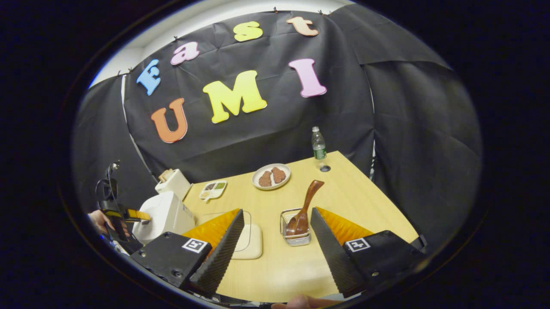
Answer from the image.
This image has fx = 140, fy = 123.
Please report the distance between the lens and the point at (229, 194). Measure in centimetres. Approximately 65.5 centimetres
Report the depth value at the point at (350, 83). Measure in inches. Approximately 28.4 inches
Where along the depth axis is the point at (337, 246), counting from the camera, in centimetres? Approximately 6.8 centimetres
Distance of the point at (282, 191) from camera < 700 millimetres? Yep
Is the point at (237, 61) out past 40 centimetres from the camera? Yep
